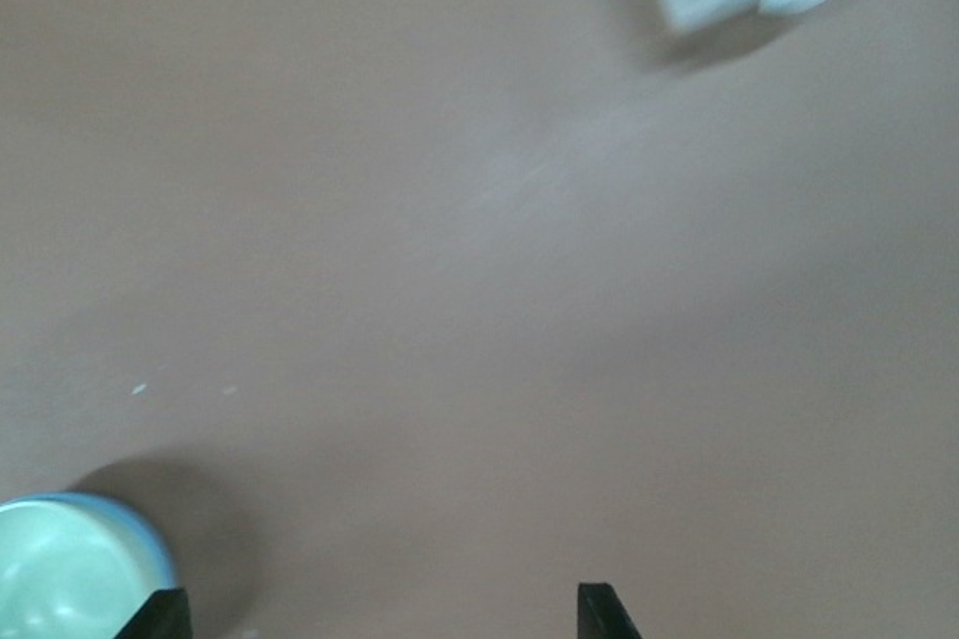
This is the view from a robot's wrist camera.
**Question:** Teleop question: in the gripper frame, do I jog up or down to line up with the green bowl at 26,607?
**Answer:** Down

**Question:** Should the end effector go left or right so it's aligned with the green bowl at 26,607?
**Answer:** Left

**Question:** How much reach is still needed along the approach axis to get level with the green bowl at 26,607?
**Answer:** 9.4 in

